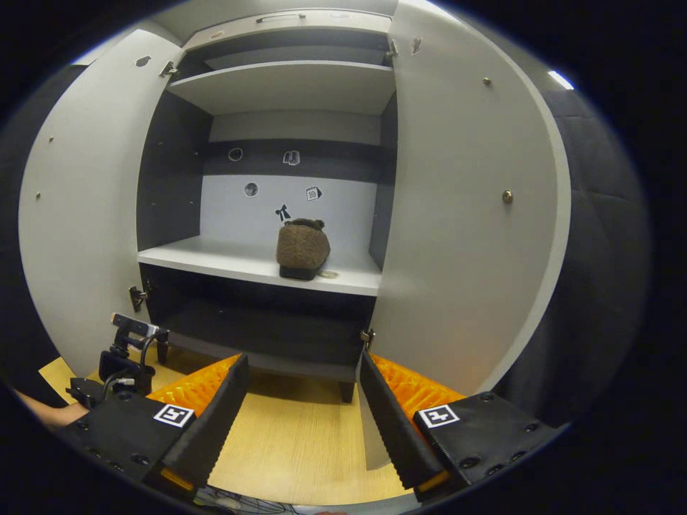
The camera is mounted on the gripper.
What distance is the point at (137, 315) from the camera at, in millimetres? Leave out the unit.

304

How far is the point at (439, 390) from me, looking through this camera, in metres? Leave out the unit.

0.089

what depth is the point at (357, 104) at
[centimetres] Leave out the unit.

46.8

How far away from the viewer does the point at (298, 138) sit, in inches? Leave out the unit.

21.0

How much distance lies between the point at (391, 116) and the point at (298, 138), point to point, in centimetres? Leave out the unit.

26.0

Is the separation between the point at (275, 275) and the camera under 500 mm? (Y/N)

Y

